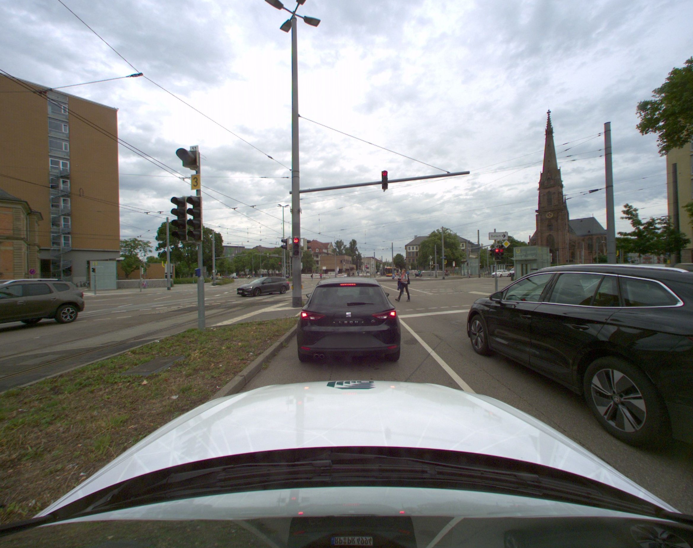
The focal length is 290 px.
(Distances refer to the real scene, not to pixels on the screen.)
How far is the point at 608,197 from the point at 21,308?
2844 cm

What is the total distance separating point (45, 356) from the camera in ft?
19.3

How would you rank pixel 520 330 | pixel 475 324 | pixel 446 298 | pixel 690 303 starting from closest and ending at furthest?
pixel 690 303, pixel 520 330, pixel 475 324, pixel 446 298

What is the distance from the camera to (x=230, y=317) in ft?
35.1

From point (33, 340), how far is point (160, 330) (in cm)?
275

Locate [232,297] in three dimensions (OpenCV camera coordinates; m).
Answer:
(-8.68, 1.75, 21.75)

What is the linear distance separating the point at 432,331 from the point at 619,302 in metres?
4.74

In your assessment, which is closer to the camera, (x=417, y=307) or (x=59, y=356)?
(x=59, y=356)

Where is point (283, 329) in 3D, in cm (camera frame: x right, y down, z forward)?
(-159, 138, 724)

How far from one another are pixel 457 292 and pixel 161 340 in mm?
19674

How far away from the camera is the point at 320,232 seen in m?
28.3

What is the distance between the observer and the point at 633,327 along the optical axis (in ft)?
8.28

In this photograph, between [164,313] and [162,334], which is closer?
[162,334]

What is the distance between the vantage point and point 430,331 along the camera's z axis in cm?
735

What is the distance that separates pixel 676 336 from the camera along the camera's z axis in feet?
7.15

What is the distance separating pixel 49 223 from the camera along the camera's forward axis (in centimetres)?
5472

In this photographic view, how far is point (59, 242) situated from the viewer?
183 feet

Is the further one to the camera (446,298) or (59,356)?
(446,298)

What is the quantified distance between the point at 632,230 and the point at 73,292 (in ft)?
108

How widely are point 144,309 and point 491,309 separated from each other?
16.3 meters

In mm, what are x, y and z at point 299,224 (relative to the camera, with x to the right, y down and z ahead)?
(-2190, -2272, 13296)

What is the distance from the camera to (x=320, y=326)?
4438 millimetres

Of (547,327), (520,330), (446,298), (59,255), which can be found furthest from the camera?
(59,255)
